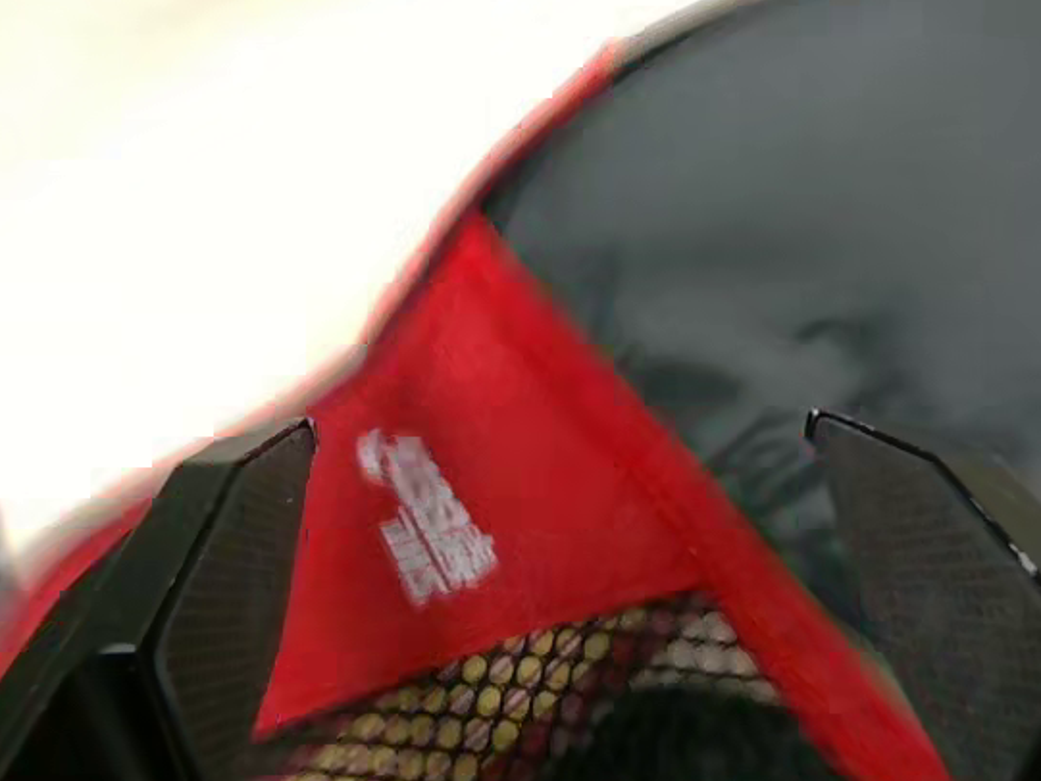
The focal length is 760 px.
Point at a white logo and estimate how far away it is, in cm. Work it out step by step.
Pixel: (441, 553)
Edge pixels: (395, 437), (459, 590)
Size in the image = sqrt((459 - 395)**2 + (590 - 437)**2) = 166 px
Physical size ~ 3.1 cm
Distance from the camera = focal length * physical size / size in the image = 760 * 3.1 / 166 = 14.2 cm
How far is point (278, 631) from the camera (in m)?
0.088
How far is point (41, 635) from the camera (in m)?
0.061
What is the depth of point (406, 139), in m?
0.183
